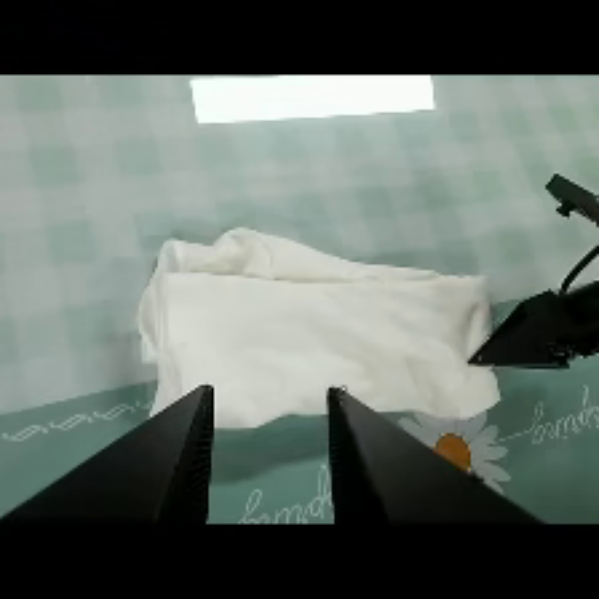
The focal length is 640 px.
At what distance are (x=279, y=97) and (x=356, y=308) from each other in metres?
0.25

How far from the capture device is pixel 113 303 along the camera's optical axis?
550mm

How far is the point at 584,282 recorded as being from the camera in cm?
72.9

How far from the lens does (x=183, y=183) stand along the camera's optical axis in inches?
24.02

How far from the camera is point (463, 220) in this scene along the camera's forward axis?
70.3 centimetres

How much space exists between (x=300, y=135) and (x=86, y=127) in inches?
8.49

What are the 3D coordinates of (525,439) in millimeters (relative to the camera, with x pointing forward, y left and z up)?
(633, -243, -128)

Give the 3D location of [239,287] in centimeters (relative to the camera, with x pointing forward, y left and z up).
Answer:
(59.2, 3.6, 2.1)

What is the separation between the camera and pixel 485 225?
2.331 ft

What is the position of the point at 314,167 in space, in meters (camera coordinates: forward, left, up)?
(0.665, -0.037, 0.148)

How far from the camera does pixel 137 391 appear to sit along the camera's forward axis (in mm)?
530

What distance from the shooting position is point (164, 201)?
1.959 ft

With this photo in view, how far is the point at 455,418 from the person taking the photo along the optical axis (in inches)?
22.99

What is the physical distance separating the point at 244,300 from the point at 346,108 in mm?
266

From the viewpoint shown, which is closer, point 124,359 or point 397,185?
point 124,359

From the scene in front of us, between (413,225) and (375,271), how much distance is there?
83 millimetres

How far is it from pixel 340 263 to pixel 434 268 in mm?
109

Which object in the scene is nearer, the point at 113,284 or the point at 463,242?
the point at 113,284

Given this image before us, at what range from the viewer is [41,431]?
497 mm

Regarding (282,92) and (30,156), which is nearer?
(30,156)

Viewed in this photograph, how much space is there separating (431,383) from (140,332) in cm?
26.3
